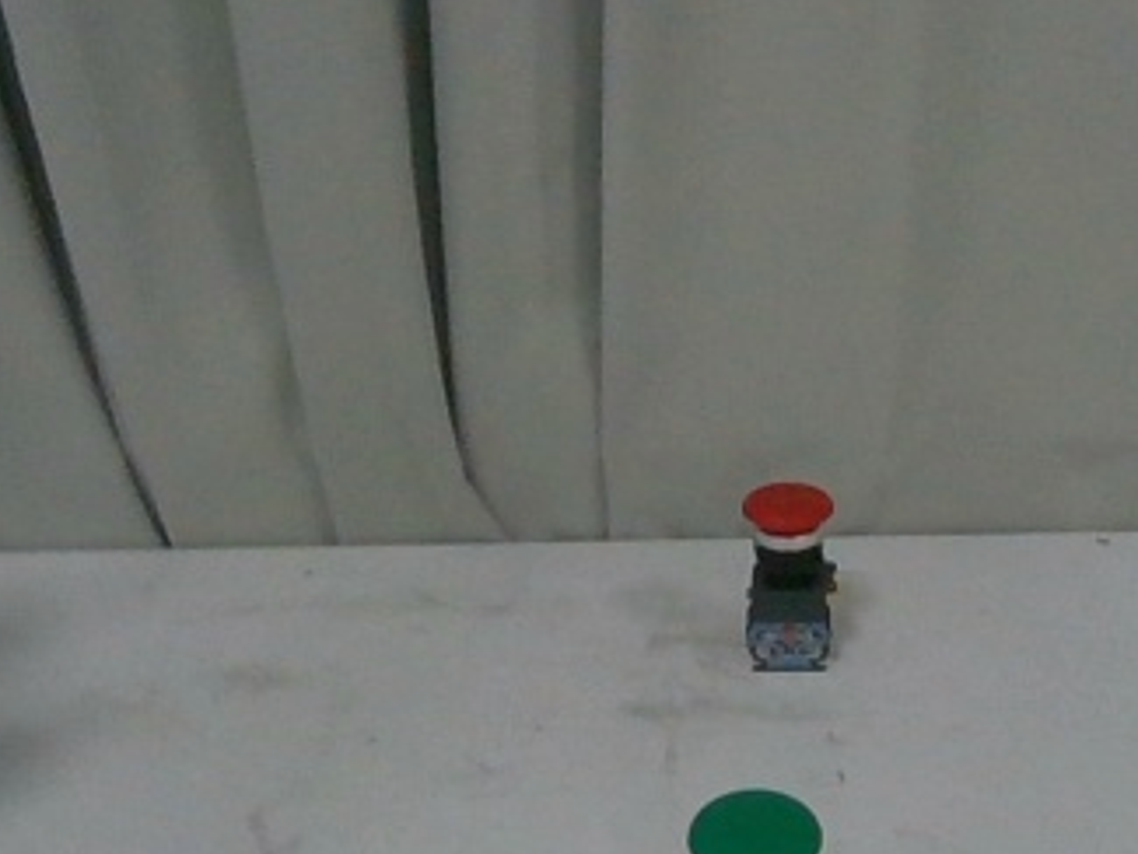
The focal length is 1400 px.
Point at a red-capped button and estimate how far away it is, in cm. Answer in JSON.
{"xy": [786, 512], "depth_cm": 57.6}
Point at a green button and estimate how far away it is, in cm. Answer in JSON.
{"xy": [754, 838], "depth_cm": 41.1}
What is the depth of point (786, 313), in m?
0.630
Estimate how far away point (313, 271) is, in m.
0.610
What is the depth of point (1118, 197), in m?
0.599
